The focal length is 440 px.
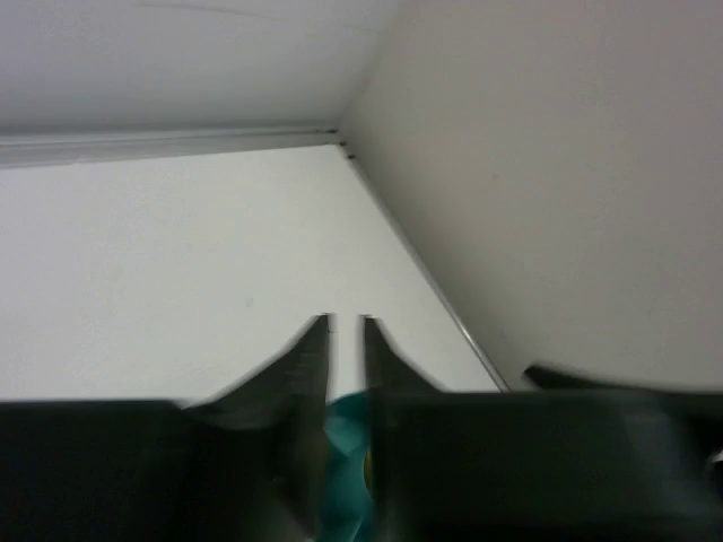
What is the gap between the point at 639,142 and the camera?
0.492 meters

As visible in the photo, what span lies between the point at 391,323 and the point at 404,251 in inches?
5.02

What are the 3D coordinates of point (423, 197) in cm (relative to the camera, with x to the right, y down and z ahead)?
(9.4, -12.2, 72.4)

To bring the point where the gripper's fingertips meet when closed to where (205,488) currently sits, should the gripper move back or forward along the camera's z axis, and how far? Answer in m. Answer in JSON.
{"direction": "back", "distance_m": 0.106}

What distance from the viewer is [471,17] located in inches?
23.19

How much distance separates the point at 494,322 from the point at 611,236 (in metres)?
0.218

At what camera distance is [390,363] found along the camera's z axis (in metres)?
0.101

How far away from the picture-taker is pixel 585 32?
1.644ft

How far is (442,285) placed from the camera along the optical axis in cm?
70.7

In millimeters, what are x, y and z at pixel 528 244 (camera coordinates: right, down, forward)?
(227, -38, 617)

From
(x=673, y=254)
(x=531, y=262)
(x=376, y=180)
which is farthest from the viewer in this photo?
(x=376, y=180)

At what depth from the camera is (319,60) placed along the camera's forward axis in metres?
0.655

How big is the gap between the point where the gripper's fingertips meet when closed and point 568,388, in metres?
0.152

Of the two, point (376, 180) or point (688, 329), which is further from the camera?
point (376, 180)

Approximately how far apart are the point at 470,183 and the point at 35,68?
21.31 inches

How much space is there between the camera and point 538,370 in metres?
0.265

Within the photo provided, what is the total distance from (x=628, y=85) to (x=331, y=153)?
0.390 meters

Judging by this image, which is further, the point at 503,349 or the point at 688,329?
the point at 503,349

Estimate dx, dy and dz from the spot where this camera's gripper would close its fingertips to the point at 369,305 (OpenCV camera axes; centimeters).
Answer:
(1.2, 2.4, 40.8)

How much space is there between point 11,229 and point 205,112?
0.944 ft

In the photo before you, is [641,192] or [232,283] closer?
[232,283]

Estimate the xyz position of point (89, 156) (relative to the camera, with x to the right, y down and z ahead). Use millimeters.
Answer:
(-291, -121, 462)

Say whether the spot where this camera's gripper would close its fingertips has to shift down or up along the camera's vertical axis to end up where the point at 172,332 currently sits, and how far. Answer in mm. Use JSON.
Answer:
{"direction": "down", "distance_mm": 39}

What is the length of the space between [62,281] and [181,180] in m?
0.173

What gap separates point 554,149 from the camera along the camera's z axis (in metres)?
0.560

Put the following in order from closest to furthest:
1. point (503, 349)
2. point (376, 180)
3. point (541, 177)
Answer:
point (541, 177)
point (503, 349)
point (376, 180)

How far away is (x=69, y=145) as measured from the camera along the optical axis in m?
0.457
